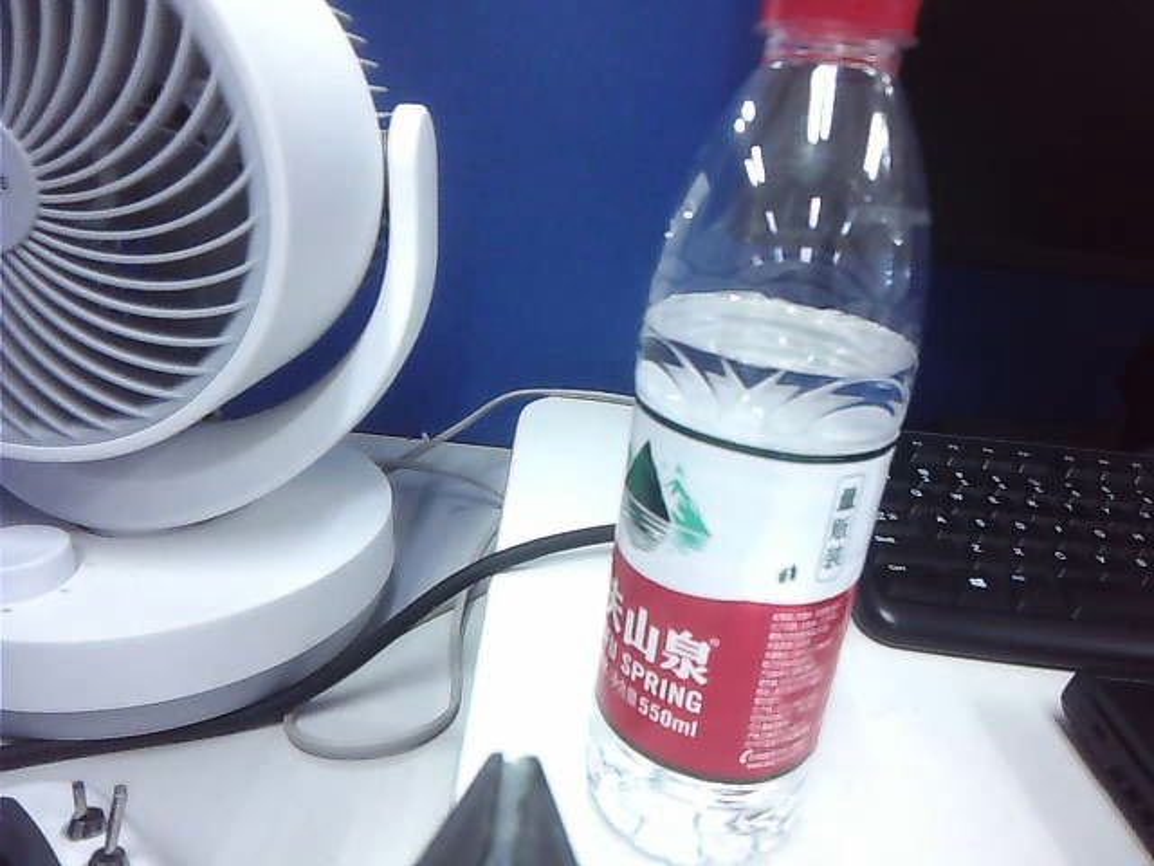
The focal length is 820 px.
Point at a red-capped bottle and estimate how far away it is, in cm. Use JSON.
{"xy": [783, 316], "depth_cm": 16.6}
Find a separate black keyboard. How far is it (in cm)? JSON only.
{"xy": [1012, 551], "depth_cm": 35.2}
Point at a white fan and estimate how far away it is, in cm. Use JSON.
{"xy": [193, 172], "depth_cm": 24.7}
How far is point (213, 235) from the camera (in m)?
0.254
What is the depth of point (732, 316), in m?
0.168
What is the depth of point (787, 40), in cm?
16.3
